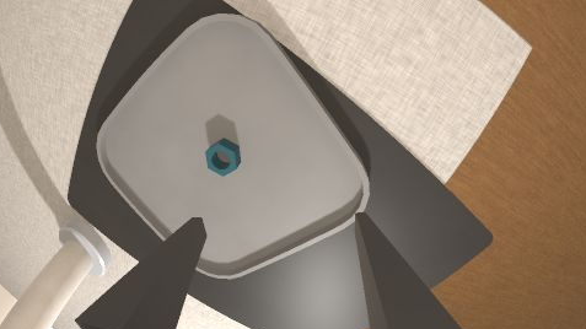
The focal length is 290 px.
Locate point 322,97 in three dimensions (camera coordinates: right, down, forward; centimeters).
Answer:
(2.2, -5.1, 21.8)

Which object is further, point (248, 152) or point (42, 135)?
point (42, 135)

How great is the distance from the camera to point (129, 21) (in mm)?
206

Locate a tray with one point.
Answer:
(272,134)

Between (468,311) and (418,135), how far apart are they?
2117mm

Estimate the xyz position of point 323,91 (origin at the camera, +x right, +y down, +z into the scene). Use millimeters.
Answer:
(23, -55, 216)

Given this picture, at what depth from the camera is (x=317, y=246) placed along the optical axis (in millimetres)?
283

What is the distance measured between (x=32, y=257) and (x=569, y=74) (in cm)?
199.4

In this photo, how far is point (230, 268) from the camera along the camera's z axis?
1.017 ft

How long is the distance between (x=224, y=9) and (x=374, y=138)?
154mm

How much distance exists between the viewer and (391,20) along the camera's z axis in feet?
0.614

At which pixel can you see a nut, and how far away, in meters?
[220, 163], 0.245 meters

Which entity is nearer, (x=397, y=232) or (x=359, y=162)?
(x=359, y=162)

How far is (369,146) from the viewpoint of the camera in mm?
231

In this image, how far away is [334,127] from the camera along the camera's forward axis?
0.214 meters

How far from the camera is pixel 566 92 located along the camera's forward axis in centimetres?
94.2

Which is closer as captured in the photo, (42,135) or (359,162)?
(359,162)

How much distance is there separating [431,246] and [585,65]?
1.511m

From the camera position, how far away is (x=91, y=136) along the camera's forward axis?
0.262 metres
